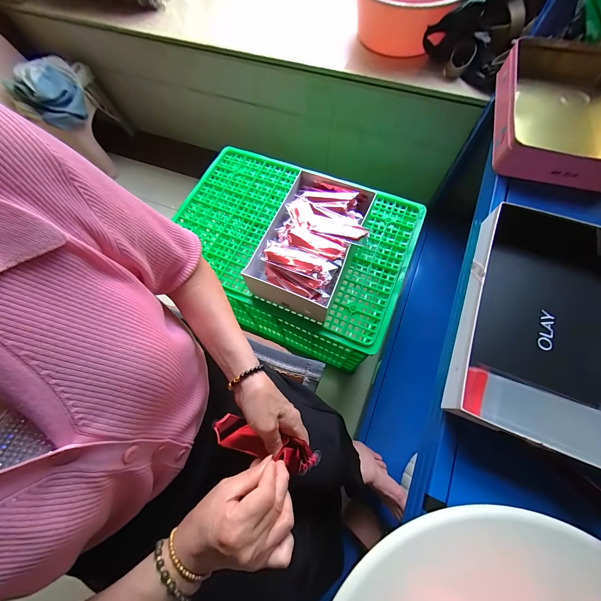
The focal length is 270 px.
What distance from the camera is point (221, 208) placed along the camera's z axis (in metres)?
0.791

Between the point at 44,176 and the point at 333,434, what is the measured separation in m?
0.479

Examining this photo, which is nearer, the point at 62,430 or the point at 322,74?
the point at 62,430

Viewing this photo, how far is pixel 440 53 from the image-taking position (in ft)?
2.540

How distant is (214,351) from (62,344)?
7.05 inches

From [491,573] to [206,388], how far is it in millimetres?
373

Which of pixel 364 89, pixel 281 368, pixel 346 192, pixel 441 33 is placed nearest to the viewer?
pixel 281 368

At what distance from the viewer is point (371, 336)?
2.052 feet

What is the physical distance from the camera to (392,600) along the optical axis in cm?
26.0

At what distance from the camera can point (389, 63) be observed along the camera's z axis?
838 mm

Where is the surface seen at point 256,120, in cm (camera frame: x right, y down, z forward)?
(-19.1, -78.1, 115.8)

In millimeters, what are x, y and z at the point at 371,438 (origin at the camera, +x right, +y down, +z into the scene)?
(218, 421, 813)

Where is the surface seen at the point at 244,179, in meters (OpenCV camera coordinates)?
(-0.171, -0.373, 0.821)

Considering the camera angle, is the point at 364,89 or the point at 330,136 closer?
the point at 364,89

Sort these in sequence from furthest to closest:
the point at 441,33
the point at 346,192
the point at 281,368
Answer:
1. the point at 441,33
2. the point at 346,192
3. the point at 281,368

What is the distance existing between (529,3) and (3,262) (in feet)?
3.905

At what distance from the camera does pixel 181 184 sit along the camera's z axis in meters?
1.405

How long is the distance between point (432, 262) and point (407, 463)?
2.271ft

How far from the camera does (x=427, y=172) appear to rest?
1077 mm

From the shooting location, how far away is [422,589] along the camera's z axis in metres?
0.263

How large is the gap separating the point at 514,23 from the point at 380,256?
0.719 meters

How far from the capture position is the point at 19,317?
0.522 ft

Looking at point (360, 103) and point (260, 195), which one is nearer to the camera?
point (260, 195)
